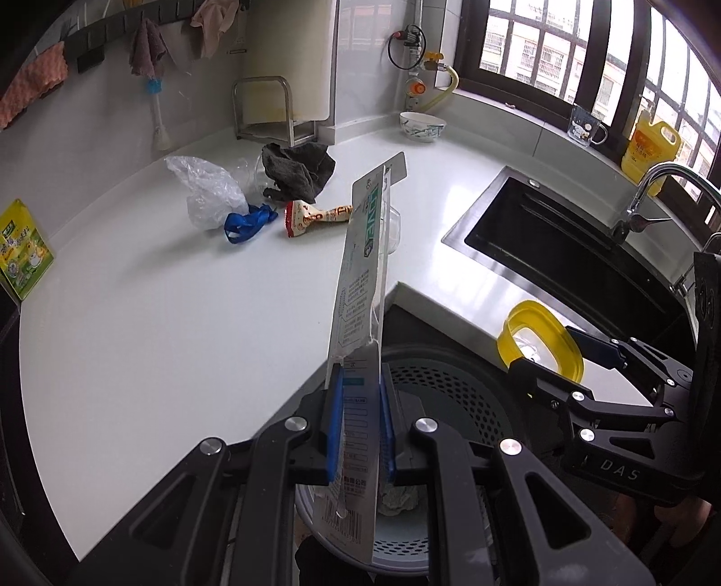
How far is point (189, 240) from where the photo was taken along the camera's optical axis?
311 mm

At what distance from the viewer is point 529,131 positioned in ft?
1.667

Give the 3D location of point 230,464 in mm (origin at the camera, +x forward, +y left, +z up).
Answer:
(64, 38, -48)

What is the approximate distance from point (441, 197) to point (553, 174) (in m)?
0.417

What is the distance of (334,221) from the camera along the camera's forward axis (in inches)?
13.59

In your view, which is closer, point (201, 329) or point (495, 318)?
point (201, 329)

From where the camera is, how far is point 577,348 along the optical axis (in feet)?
0.516

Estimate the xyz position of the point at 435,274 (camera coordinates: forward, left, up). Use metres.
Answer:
(0.298, -0.084, 0.031)

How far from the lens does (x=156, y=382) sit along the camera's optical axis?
193 mm

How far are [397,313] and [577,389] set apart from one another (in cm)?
22.8

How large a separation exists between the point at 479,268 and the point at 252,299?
0.848ft

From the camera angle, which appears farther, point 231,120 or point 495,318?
point 231,120

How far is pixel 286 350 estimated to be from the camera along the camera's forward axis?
0.750 ft

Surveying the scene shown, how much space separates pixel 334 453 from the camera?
70 millimetres

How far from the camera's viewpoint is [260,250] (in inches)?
11.98

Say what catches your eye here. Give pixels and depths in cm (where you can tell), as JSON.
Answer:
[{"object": "metal rack", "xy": [288, 112], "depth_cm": 43.2}, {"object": "tap", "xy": [637, 222]}, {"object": "perforated grey trash bin", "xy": [455, 397], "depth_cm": 35.4}, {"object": "clear plastic bag", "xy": [207, 194]}, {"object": "dark grey rag", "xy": [298, 171], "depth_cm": 32.5}, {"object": "oil bottle", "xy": [649, 144]}]

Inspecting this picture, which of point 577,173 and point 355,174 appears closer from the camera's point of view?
point 355,174

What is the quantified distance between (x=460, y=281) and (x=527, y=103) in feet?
2.281
